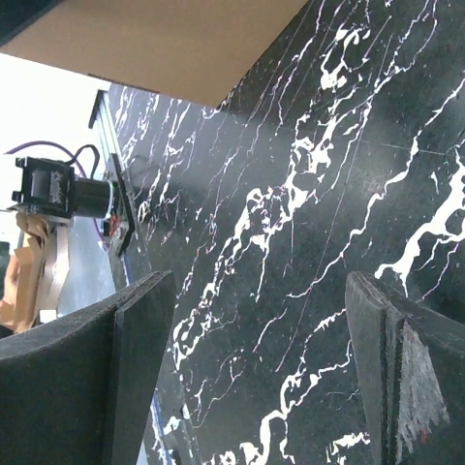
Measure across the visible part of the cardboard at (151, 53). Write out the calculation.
True size ≈ 19.2 cm
Endpoints: (7, 53), (262, 53)
Size in pixels = 262 − 7 = 255 px
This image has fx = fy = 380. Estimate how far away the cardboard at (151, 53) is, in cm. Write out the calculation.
Depth = focal length × true size / size in pixels = 380 × 19.2 / 255 = 28.6 cm
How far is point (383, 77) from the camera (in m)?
0.222
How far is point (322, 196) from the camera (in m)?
0.253
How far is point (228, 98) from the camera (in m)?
0.369
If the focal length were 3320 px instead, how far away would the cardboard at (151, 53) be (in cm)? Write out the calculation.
Depth = focal length × true size / size in pixels = 3320 × 19.2 / 255 = 250.0 cm
